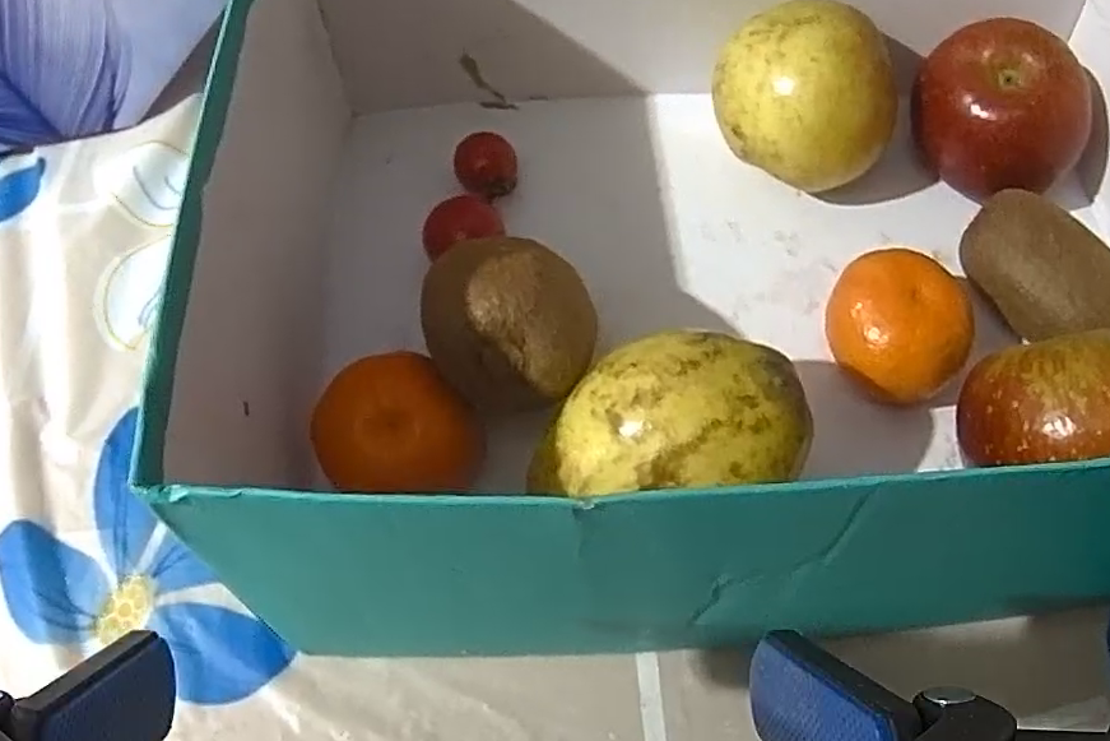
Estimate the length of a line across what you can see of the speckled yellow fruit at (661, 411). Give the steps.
Actual size ≈ 6.1 cm
Edge pixels: (553, 421), (805, 399)
Size in the image = √((805 − 553)² + (421 − 399)²) = 253 px
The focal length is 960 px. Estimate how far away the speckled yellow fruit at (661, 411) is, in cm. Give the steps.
Depth = focal length × actual size / size in the image = 960 × 6.1 / 253 = 23.1 cm
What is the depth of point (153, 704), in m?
0.126
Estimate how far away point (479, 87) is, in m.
0.337
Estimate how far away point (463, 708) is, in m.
0.242
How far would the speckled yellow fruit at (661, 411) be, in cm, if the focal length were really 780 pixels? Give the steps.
Depth = focal length × actual size / size in the image = 780 × 6.1 / 253 = 18.8 cm
